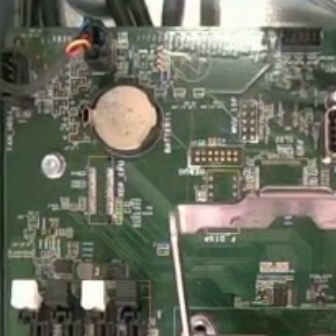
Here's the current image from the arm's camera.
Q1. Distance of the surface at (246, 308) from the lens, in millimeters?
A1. 202

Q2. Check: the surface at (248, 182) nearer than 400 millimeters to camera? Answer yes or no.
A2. Yes

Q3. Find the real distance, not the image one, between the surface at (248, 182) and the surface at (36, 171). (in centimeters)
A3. 6.7

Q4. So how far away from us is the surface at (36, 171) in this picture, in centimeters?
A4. 21.7

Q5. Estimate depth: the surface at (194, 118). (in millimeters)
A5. 212

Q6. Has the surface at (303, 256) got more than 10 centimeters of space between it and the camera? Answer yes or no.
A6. Yes

